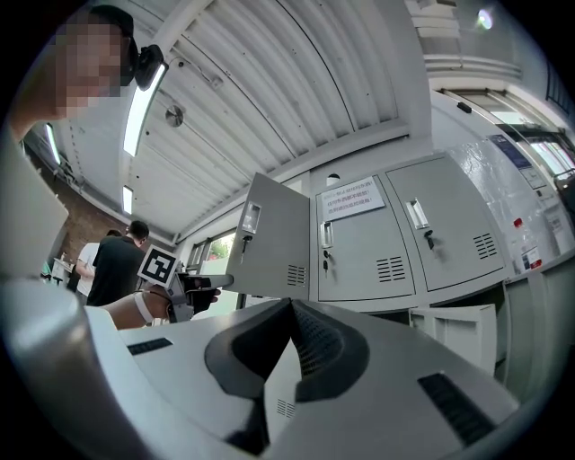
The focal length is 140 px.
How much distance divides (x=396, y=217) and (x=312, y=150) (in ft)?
4.57

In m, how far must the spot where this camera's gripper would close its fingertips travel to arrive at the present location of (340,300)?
0.31

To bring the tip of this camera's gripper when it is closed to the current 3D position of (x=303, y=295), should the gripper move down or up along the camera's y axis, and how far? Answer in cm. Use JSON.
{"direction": "down", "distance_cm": 14.1}

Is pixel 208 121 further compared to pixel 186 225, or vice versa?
pixel 186 225

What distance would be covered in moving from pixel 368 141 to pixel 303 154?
733 millimetres

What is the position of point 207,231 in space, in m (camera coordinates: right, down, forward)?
(-1.814, -0.043, 2.769)

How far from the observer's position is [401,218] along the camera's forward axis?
0.33m

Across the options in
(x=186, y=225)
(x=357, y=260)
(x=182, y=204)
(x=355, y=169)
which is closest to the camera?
(x=357, y=260)

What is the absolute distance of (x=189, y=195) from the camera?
2.17 meters

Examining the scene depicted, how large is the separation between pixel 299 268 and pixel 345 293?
160 millimetres

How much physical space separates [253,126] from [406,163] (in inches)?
57.00

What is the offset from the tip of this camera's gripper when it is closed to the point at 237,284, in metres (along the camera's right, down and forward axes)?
(-0.116, 0.068, 0.194)

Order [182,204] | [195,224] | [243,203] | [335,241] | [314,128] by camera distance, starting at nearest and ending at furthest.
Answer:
1. [335,241]
2. [314,128]
3. [243,203]
4. [182,204]
5. [195,224]

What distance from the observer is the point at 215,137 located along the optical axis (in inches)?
50.72

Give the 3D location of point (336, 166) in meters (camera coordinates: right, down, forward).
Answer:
(0.478, -0.677, 1.259)

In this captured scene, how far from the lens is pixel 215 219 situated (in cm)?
250.7

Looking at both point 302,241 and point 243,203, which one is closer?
point 302,241

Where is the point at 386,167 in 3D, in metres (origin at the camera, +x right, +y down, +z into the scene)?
(0.376, -0.254, 0.429)

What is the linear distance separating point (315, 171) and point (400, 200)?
47.45 inches

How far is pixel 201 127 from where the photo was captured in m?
1.15

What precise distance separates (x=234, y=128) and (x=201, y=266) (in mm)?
2853

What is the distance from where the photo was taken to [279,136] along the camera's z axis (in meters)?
1.29

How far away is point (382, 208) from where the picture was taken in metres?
0.38

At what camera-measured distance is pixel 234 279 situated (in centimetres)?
29.9

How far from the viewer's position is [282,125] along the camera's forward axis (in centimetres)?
119.1

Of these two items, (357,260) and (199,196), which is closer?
(357,260)

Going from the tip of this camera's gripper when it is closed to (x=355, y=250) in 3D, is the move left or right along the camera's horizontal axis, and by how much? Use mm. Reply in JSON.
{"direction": "right", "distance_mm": 203}
